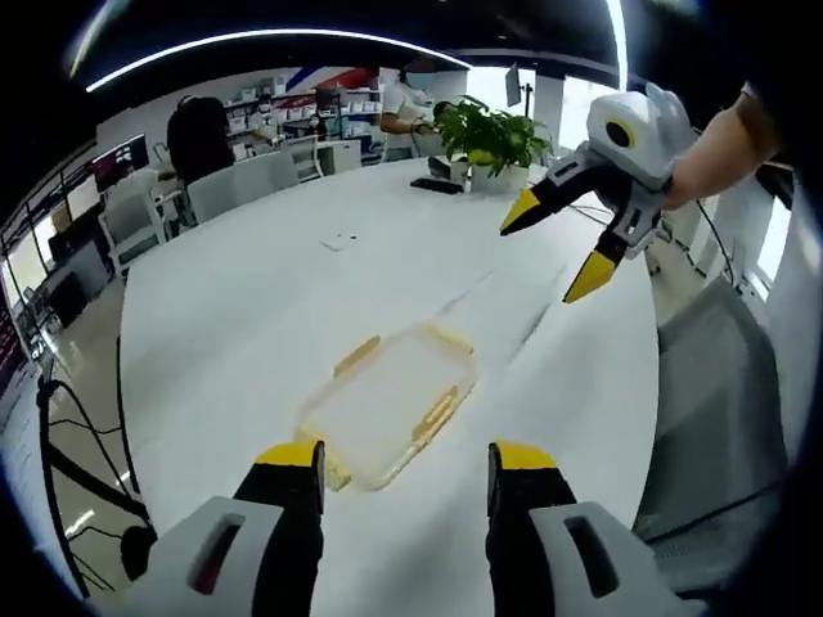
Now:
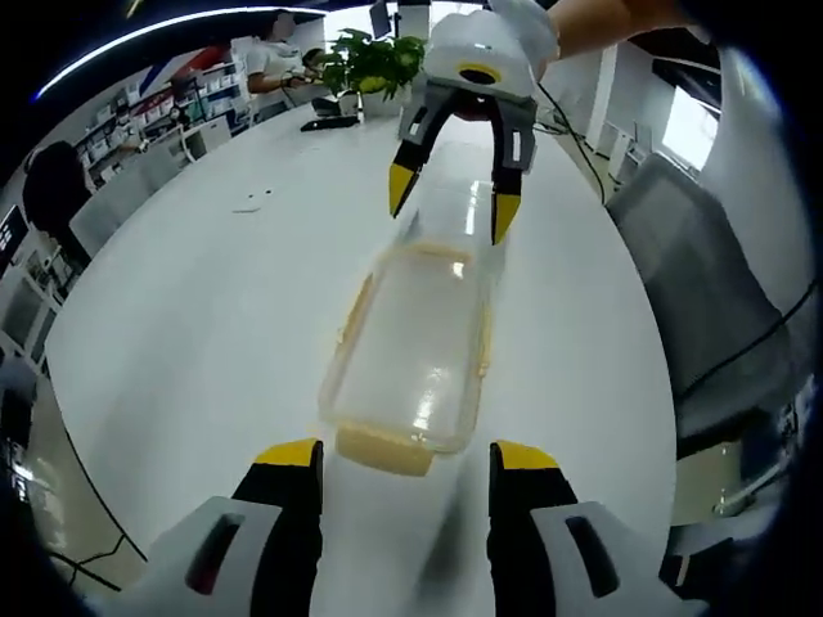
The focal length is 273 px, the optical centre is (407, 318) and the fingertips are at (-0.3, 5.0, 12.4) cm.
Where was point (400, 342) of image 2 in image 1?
[376, 396]
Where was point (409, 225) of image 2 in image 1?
[444, 306]
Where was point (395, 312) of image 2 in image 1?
[386, 373]
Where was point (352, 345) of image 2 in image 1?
[341, 384]
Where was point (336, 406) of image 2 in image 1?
[303, 426]
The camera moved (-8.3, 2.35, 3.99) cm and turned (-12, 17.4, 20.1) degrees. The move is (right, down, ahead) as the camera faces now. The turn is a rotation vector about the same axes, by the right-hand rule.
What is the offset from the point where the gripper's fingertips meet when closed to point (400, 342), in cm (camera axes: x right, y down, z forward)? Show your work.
Same point in image 1: (376, 396)
Lens distortion: small
With the camera's turn undone = (376, 396) rotated by (12, -17.4, -20.1) degrees = (312, 362)
Disparity in x = 312 - 400 = -88 px
Pixels from centre = 312 - 407 = -95 px
Depth = (focal length * move right - pixels from centre * move ahead) / disparity = (273 * (-8.3) - (-95) * 3.99) / (-88) = (-2265.9 - (-379.05)) / (-88) = -1886.85 / (-88) = 21.4 cm
Right of the camera = (x - centre x) * depth / focal length = (400 - 407) * 21.4 / 273 = -0.5 cm
Down from the camera = (y - centre y) * depth / focal length = (342 - 318) * 21.4 / 273 = 1.9 cm
Offset = (right, down, depth) - fingertips = (-0.5, 1.9, 21.4) - (-0.3, 5.0, 12.4) = (-0.2, -3.1, 9.0) cm
Would the fingertips close on that exact spot? no
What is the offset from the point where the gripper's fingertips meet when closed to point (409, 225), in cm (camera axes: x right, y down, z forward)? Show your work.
Same point in image 1: (444, 306)
Lens distortion: small
With the camera's turn undone = (444, 306) rotated by (12, -17.4, -20.1) degrees = (345, 250)
Disparity in x = 345 - 409 = -64 px
Pixels from centre = 345 - 407 = -62 px
Depth = (focal length * move right - pixels from centre * move ahead) / disparity = (273 * (-8.3) - (-62) * 3.99) / (-64) = (-2265.9 - (-247.38)) / (-64) = -2018.52 / (-64) = 31.5 cm
Right of the camera: about 0.3 cm
Down from the camera: about -11.2 cm
Offset = (right, down, depth) - fingertips = (0.3, -11.2, 31.5) - (-0.3, 5.0, 12.4) = (0.6, -16.2, 19.1) cm
Would the fingertips close on that exact spot? no
